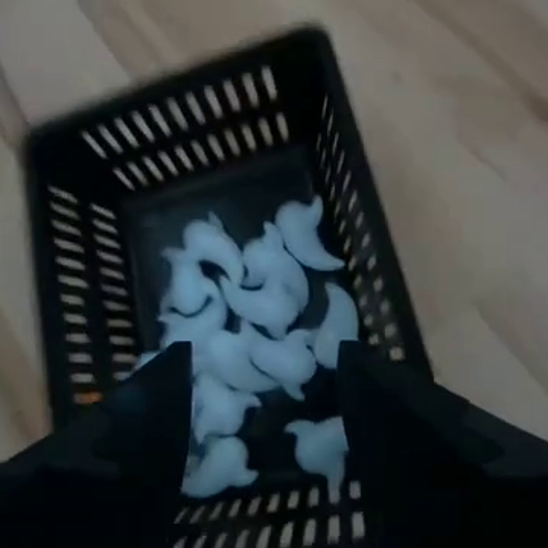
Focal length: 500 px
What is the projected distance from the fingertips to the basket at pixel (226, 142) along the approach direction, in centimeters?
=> 10.7
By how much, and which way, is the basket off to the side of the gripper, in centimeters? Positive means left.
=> 0.7
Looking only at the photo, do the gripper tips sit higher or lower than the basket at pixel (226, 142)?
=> lower
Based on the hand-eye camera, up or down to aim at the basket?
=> up
